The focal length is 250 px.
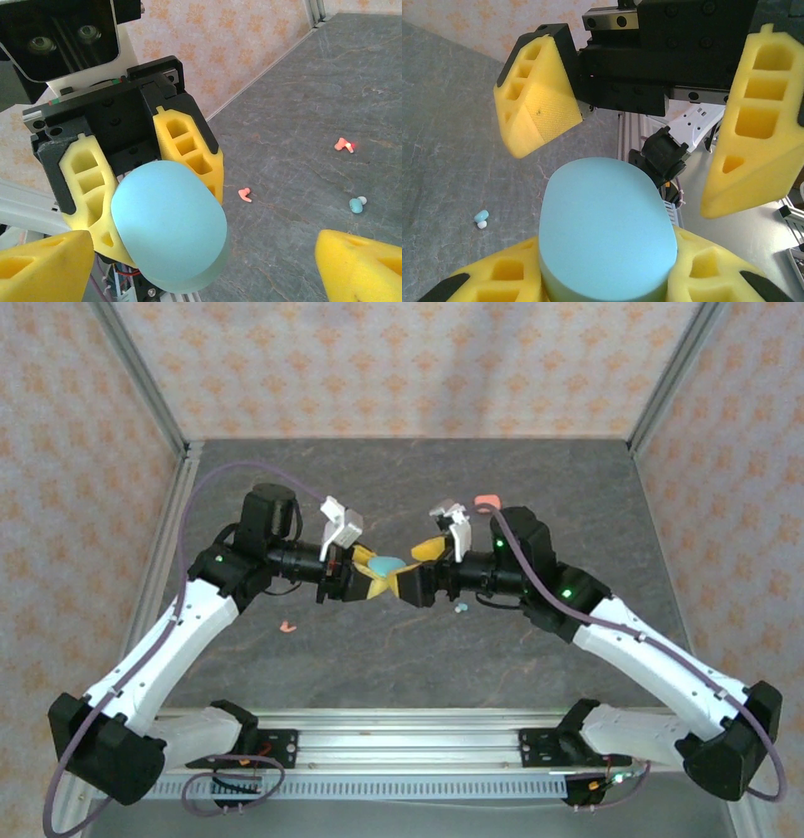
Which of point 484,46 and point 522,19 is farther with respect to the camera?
point 484,46

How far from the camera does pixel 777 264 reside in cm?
56.4

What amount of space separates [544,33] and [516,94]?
3.7 cm

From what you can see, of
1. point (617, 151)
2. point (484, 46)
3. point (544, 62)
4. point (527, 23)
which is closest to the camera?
point (544, 62)

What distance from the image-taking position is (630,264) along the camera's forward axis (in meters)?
0.062

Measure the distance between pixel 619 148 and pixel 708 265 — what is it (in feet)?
1.823

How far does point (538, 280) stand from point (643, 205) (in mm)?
37

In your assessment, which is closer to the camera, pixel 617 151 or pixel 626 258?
pixel 626 258

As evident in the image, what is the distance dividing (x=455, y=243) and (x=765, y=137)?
384 millimetres

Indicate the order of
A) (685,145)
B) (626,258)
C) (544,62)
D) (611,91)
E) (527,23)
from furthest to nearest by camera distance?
(527,23) > (685,145) > (611,91) > (544,62) > (626,258)

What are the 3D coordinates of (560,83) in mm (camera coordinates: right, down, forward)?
(-23, -39, 140)

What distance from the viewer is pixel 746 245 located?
56.6 cm

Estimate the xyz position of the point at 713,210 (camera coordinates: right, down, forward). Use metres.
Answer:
(0.036, 0.019, 0.077)

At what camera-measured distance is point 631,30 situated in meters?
0.140

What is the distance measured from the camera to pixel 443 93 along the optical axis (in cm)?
51.4

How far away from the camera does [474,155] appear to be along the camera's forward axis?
444 mm

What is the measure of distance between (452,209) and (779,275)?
667 millimetres

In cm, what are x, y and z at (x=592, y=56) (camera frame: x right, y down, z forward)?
(-0.5, -5.9, 15.5)

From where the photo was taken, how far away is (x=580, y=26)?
648 mm

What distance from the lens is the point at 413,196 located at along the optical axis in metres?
0.357

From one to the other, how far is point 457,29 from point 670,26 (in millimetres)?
763

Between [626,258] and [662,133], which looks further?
[662,133]

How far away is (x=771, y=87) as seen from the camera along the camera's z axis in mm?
79
